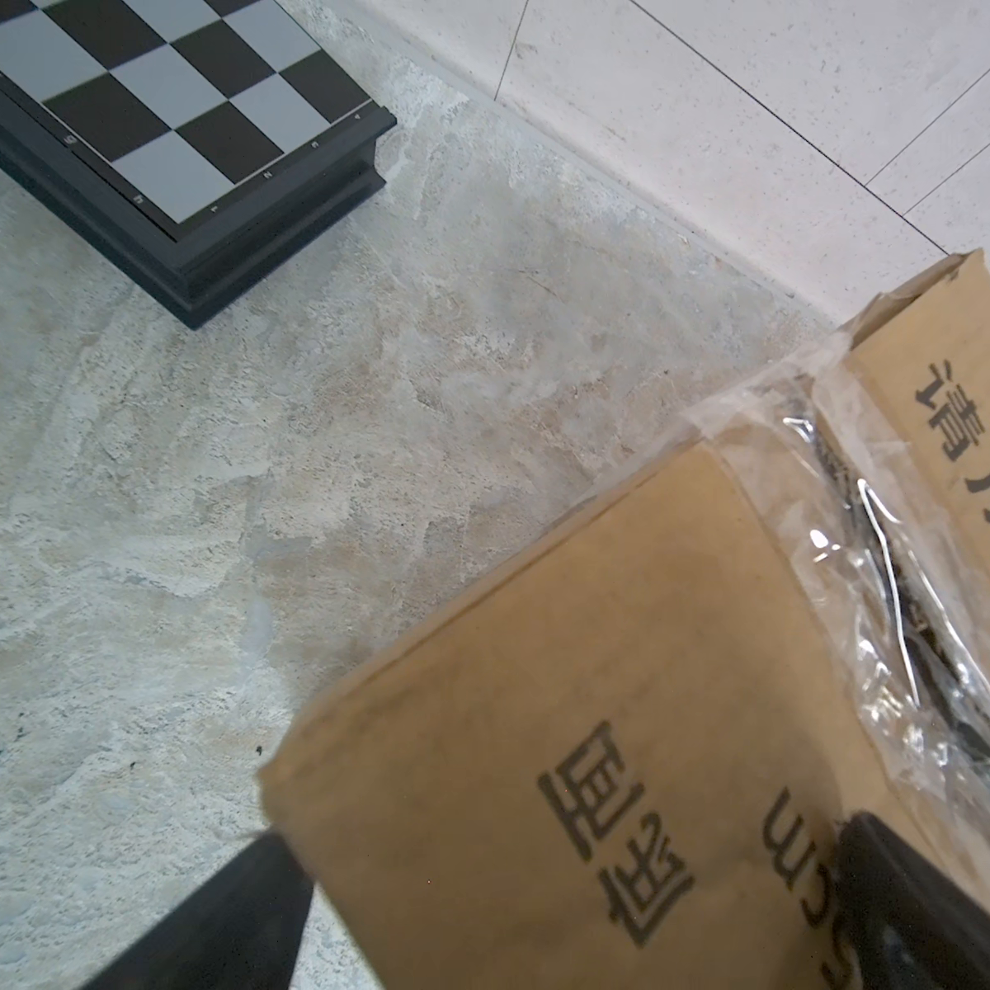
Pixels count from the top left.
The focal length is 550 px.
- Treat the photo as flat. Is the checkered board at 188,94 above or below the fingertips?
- above
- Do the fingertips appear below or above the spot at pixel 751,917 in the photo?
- above
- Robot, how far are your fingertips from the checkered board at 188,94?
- 11 inches
